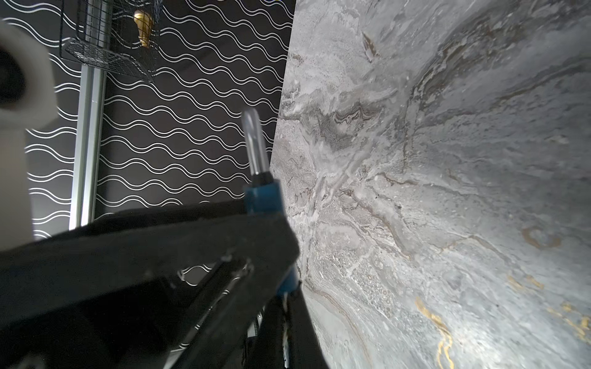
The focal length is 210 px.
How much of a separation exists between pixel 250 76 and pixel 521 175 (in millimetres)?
553

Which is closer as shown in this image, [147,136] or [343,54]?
[343,54]

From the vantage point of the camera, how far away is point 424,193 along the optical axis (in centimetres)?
18.2

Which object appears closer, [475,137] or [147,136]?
[475,137]

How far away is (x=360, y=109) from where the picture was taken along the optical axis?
0.865 feet

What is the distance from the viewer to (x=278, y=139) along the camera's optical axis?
0.513 meters

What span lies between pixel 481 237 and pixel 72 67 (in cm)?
66.3

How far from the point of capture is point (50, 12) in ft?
1.259

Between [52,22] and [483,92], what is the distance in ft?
2.179

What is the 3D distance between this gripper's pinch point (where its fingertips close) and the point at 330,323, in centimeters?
22.6

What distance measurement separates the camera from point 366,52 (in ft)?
0.874

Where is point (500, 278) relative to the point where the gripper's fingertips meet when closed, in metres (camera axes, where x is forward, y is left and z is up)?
(0.040, -0.141, -0.010)

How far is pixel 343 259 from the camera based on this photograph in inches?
10.33

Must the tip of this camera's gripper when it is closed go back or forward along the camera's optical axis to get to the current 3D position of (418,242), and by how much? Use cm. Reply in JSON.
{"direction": "forward", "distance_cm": 8.8}

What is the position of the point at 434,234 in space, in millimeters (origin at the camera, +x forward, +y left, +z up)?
(171, -124, -43)

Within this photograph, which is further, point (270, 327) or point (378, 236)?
point (378, 236)

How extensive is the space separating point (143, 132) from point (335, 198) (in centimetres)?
45.3

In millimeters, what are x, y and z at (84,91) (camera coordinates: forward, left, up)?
(401, 389, 160)

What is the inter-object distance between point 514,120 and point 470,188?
0.048 m

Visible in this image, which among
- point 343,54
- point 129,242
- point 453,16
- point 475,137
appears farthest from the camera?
point 343,54

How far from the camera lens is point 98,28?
39.8 cm

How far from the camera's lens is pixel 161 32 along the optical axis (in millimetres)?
462

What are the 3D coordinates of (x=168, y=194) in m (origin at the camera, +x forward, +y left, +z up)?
(0.513, 0.290, -0.036)

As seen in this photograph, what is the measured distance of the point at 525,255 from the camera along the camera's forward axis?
0.411 feet

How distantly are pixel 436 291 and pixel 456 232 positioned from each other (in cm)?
4.8

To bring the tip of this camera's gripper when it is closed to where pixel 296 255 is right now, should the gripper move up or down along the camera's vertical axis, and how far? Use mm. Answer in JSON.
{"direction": "up", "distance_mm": 28}

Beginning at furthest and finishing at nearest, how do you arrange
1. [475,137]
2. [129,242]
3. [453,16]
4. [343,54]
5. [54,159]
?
[54,159] > [343,54] > [453,16] > [475,137] > [129,242]
